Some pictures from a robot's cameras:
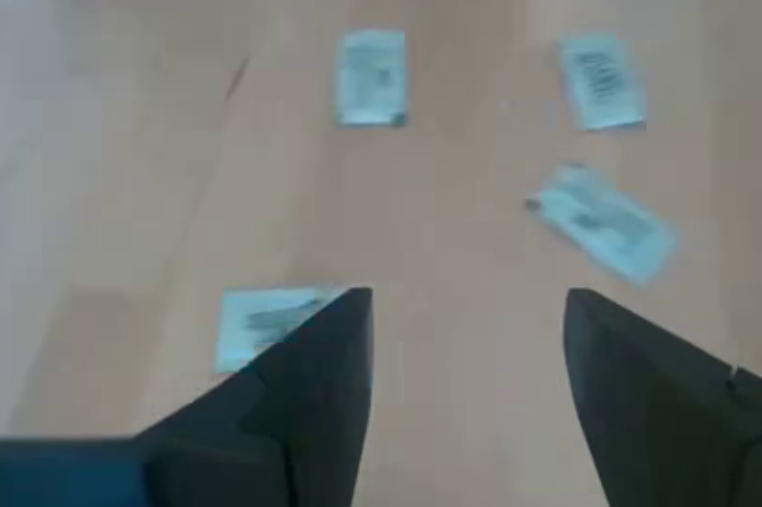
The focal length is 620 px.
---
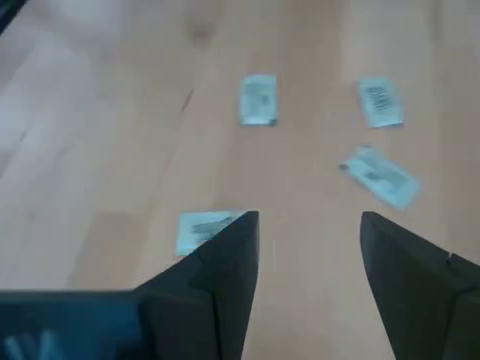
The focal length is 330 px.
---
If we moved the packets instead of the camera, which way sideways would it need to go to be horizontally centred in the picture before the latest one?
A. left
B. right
A. left
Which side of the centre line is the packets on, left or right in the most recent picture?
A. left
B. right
B. right
